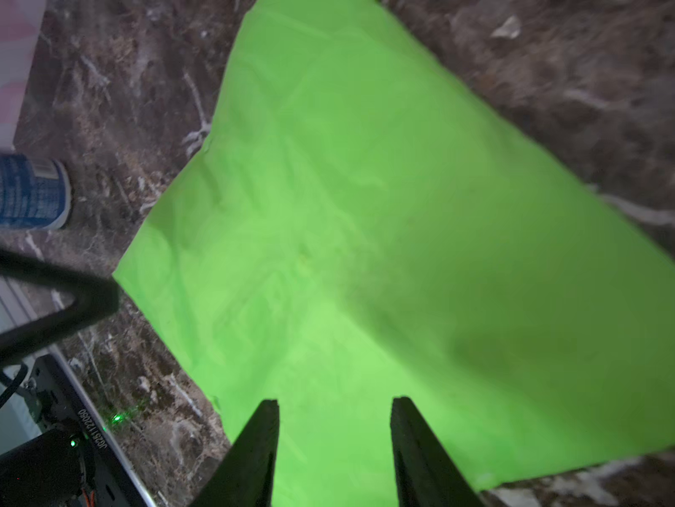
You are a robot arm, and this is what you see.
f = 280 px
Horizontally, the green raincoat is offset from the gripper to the right.
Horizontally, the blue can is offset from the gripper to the left.
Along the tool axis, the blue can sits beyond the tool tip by 164mm.
